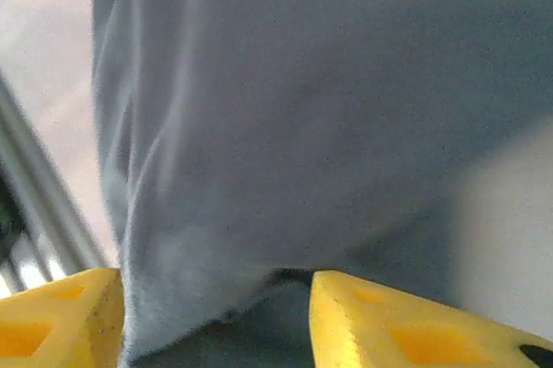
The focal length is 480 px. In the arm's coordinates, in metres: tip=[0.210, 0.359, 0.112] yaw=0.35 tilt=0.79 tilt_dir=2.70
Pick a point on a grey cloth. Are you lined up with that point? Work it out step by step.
Grey cloth: pixel (337, 13)
Going straight down, the gripper lands at: (373, 229)
Offset right in the picture ≈ -0.014 m
Offset up in the picture ≈ 0.084 m
Picture right, in the arm's axes = (cos(yaw), sin(yaw)) = (cos(0.35), sin(0.35)) = (0.939, 0.343)
Picture up, in the arm's axes = (-sin(yaw), cos(yaw)) = (-0.343, 0.939)
Move = offset right × picture right + offset up × picture up = -0.014 × (0.939, 0.343) + 0.084 × (-0.343, 0.939) = (-0.042, 0.074) m
New position = tip + move = (0.210, 0.359) + (-0.042, 0.074) = (0.168, 0.433) m
Length of the move = √((-0.042)² + 0.074²) = 0.085 m
Lined up (within 0.02 m)? 0.085 ≥ 0.02, so no
